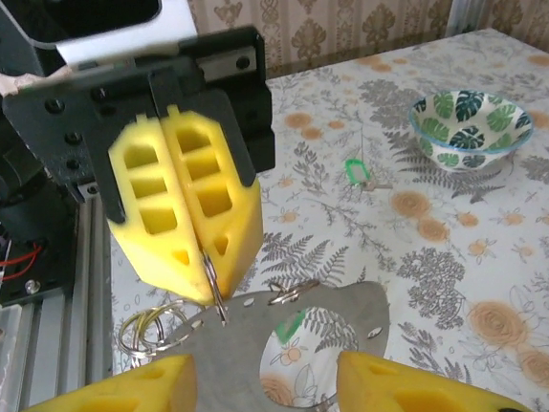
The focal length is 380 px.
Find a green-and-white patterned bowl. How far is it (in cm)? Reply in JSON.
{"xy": [466, 129], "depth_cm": 45.0}
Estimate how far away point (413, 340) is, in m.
0.297
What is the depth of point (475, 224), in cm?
37.1
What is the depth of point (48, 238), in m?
0.399
